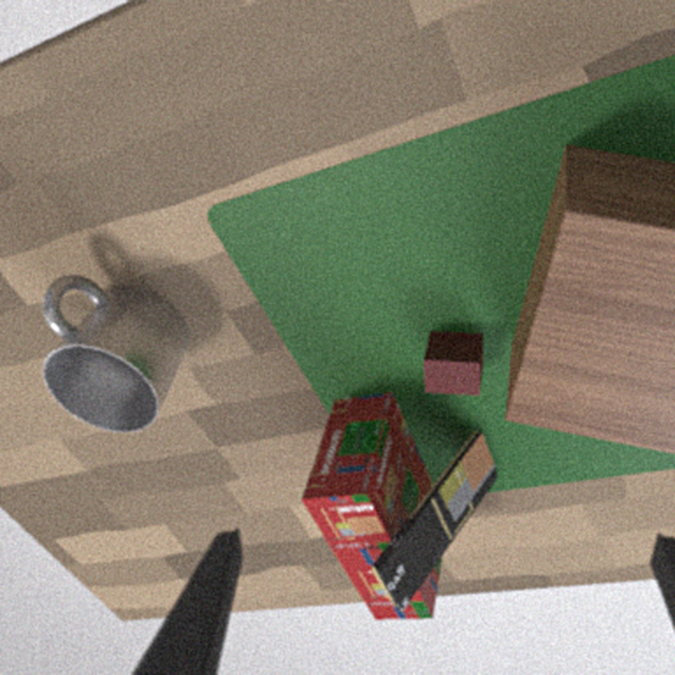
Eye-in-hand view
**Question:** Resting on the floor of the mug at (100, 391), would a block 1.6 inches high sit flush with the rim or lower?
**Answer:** Yep

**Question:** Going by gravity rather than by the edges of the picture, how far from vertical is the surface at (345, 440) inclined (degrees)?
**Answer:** 0

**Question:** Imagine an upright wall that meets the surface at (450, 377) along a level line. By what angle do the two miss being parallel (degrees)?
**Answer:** 90

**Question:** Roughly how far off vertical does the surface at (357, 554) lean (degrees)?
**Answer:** 90

